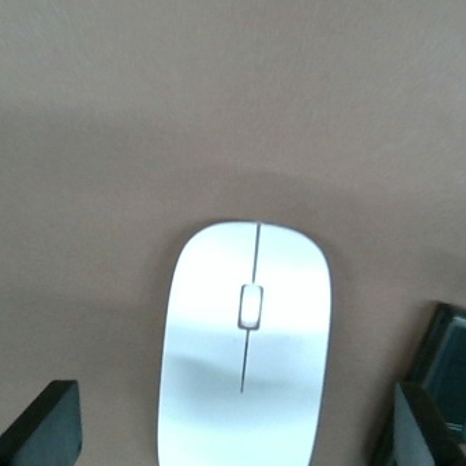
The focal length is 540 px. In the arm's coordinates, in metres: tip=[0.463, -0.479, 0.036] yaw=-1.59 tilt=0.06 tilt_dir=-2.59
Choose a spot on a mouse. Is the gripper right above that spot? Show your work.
Mouse: pixel (250, 293)
Where the gripper would land: (239, 395)
Offset right in the image ≈ 0.004 m
Offset up in the image ≈ 0.035 m
Image right, in the arm's axes = (cos(yaw), sin(yaw)) = (cos(-1.59), sin(-1.59)) = (-0.019, -1.000)
Image up, in the arm's axes = (-sin(yaw), cos(yaw)) = (1.000, -0.019)
Move = offset right × image right + offset up × image up = 0.004 × (-0.019, -1.000) + 0.035 × (1.000, -0.019) = (0.035, -0.005) m
Goal = tip + move = (0.463, -0.479) + (0.035, -0.005) = (0.498, -0.484) m
Length of the move = √(0.035² + (-0.005)²) = 0.035 m
Lined up (within 0.02 m)? 0.035 ≥ 0.02, so no
